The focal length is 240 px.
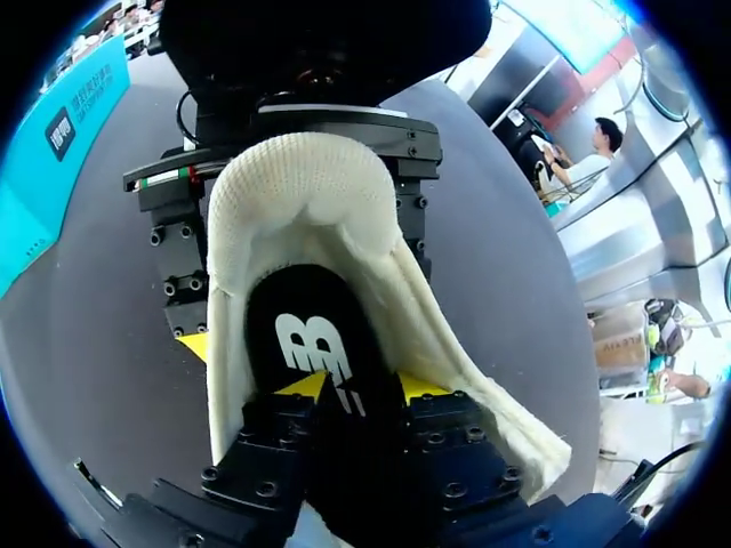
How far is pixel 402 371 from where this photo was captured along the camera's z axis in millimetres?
96

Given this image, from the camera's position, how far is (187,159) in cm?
6.1

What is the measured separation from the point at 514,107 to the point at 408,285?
206.1 centimetres

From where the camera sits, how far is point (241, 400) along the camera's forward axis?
6.9 centimetres

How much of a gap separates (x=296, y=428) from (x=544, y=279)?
0.308 m

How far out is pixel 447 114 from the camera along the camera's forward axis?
0.301 meters

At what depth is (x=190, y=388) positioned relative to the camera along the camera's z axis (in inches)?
4.32

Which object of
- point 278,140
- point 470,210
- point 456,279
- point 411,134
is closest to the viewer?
point 278,140

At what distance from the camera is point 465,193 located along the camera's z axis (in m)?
0.237

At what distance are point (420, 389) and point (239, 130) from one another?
0.116 metres

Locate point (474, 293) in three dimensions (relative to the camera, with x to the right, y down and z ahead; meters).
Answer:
(0.097, 0.012, 0.195)

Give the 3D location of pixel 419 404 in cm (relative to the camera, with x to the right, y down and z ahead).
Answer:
(1.9, 4.3, 7.3)

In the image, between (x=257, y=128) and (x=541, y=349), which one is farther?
(x=541, y=349)

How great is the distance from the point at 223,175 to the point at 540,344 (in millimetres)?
293

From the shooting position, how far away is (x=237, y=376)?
6.8 centimetres

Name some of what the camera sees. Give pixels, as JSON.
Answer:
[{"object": "black insole", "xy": [310, 331]}]

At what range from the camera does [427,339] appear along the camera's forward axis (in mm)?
77

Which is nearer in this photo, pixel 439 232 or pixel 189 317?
pixel 189 317
